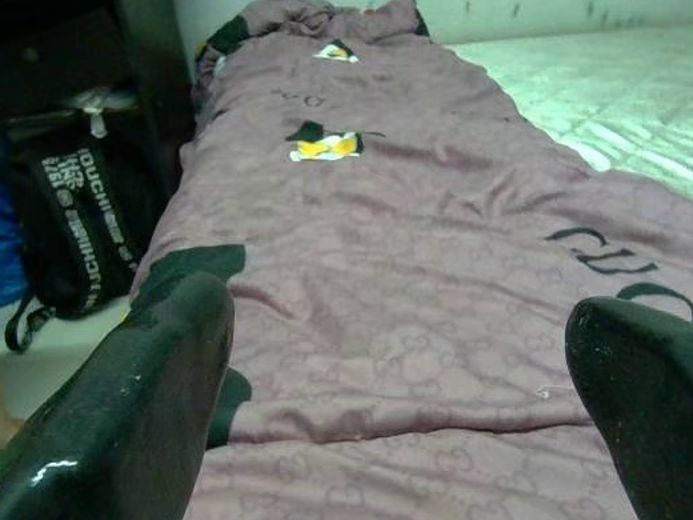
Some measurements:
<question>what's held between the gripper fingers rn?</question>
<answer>nothing, fingers are open</answer>
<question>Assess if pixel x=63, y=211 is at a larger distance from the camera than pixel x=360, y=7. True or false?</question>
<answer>False.</answer>
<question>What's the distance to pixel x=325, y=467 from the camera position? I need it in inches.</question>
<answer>8.9</answer>
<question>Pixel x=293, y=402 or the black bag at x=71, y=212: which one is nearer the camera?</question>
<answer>pixel x=293, y=402</answer>
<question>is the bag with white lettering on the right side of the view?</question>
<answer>No, it's on the left side.</answer>
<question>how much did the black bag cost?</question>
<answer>Can't tell the bag's price from this photo.</answer>
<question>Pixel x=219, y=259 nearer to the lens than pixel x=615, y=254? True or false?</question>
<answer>False.</answer>
